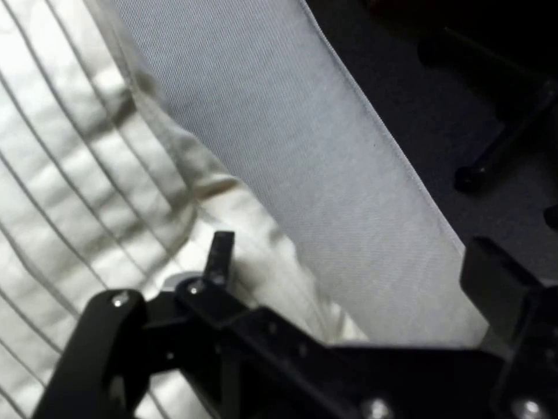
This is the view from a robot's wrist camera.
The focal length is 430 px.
Please determine how far apart the point at [503, 192] and the cream-white cushion near [3, 175] are. Write numbers in words. -> One hundred thirty-one centimetres
Looking at this photo, what's the depth of the cream-white cushion near [3, 175]? Write numbers in words. -> Sixteen centimetres
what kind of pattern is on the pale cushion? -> parallel lines, like pleats or stripes
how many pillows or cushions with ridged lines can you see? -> there's just one.
What depth does the camera see the point at [400, 169] at? Write numbers in words. -> Forty centimetres
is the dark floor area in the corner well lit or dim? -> pretty dim
what depth is the point at [141, 18] at
Write numbers in words. -> Thirty-one centimetres
